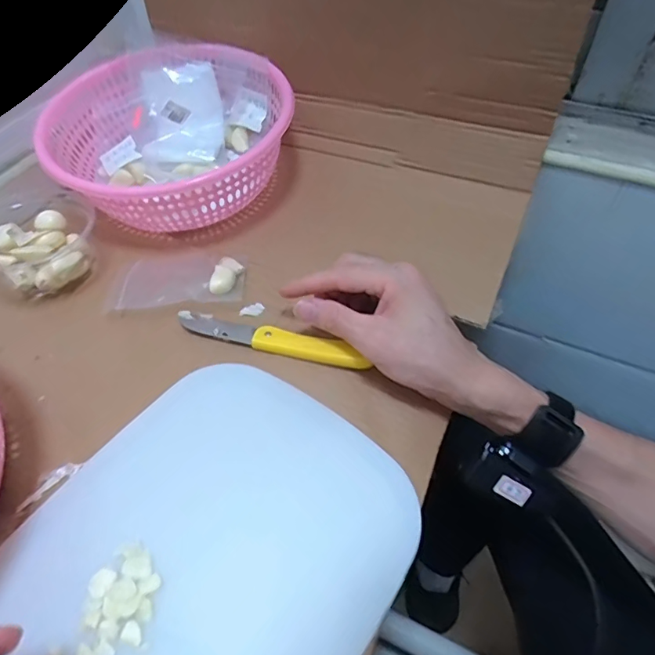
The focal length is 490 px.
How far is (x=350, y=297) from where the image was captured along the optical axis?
38.6 centimetres

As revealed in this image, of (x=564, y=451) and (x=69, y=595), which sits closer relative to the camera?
(x=69, y=595)

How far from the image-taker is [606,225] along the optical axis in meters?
0.546

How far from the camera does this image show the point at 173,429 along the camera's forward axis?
1.168 feet

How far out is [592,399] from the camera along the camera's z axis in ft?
2.390

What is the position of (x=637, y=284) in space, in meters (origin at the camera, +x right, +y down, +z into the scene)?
(0.368, -0.051, 0.585)

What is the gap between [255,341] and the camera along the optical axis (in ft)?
1.324

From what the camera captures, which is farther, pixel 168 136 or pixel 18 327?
pixel 168 136

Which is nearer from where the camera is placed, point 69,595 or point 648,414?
point 69,595

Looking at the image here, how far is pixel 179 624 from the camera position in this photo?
28.2 centimetres

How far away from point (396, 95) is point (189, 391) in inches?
14.80

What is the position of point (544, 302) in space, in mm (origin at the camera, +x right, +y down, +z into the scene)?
(294, -34, 666)

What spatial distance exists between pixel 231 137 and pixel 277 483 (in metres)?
0.419

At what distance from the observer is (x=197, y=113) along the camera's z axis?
55.6cm

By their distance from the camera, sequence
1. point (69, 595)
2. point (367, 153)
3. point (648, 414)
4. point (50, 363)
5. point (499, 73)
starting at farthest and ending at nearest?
point (648, 414)
point (367, 153)
point (499, 73)
point (50, 363)
point (69, 595)

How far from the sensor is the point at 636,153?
0.498 metres

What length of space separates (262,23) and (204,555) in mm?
524

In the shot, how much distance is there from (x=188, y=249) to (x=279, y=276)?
0.103 m

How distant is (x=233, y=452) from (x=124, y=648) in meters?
0.126

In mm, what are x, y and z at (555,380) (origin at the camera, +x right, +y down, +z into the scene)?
(341, 79, 737)

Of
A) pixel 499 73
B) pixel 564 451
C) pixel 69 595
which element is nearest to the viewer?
pixel 69 595

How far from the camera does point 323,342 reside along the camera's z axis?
0.397 metres

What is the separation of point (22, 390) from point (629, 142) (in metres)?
0.618
